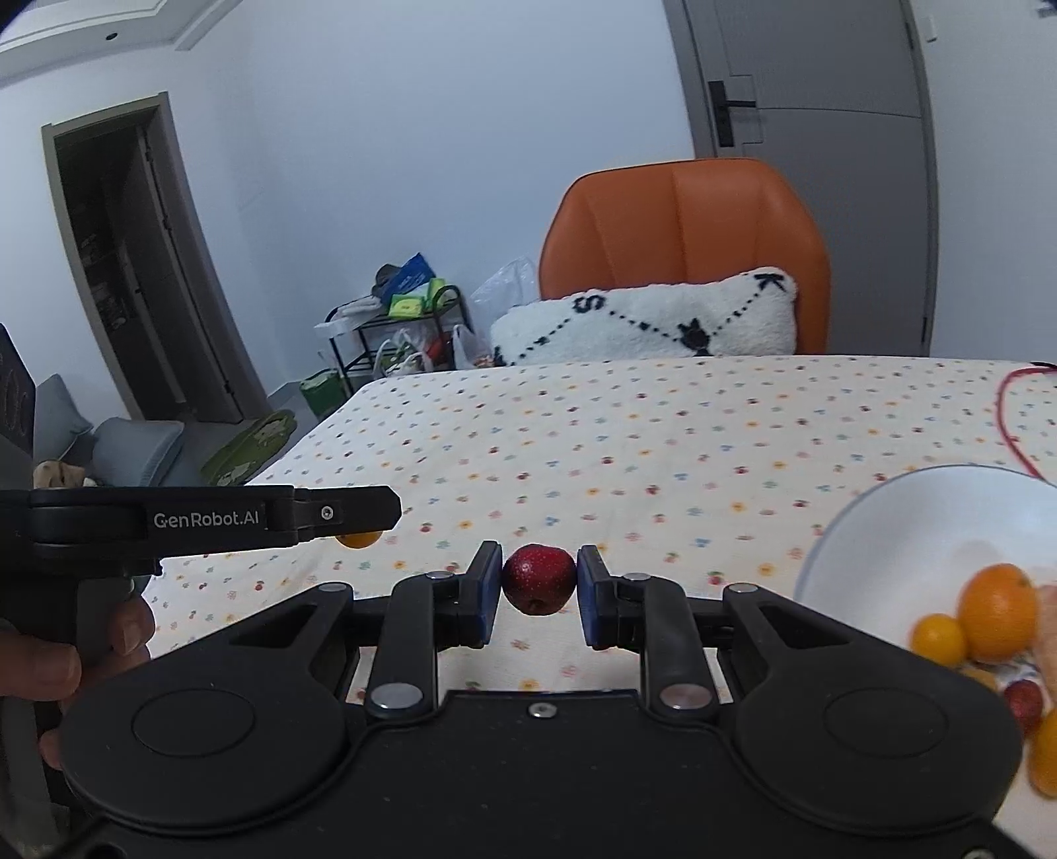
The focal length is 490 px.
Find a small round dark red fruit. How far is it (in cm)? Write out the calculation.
Pixel: (539, 579)
Opposite edges: (539, 544), (539, 616)
Apparent span = 616 - 544 = 72 px
Physical span ≈ 1.9 cm
Distance = focal length * physical span / apparent span = 490 * 1.9 / 72 = 12.9 cm
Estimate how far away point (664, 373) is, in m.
0.411
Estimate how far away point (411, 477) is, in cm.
35.4
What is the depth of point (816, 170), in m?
1.281
